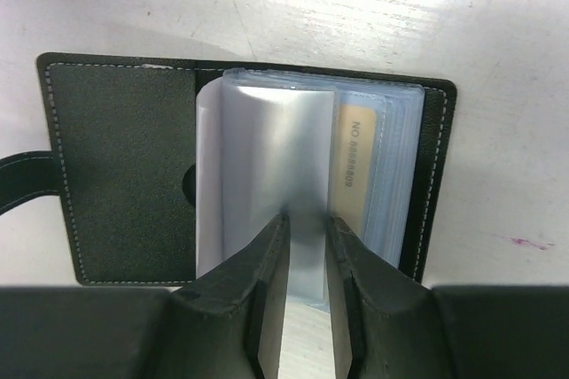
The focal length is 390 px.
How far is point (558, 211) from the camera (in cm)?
14.0
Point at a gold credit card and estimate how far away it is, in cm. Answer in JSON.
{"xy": [357, 118], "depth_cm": 14.2}
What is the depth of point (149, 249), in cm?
18.0
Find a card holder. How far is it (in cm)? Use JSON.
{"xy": [117, 98], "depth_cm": 15.8}
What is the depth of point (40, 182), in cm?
16.3
